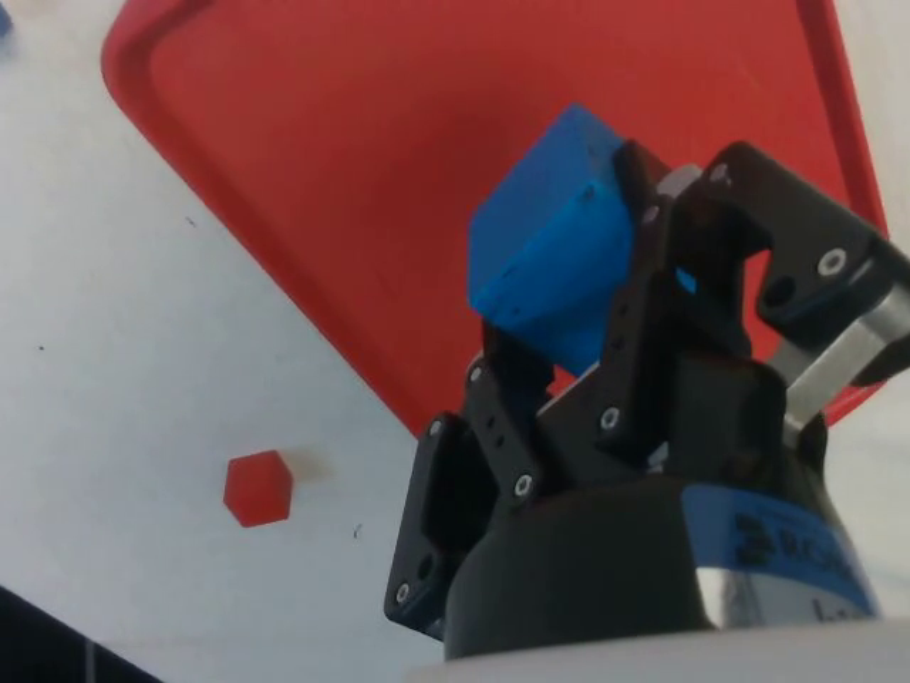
Input: Does the block near <260, 483> have a width larger than 6 cm? (Y/N)
Output: N
Input: Which lies at the greater depth: the block near <260, 483> or the red tray?
Output: The farther one is the block.
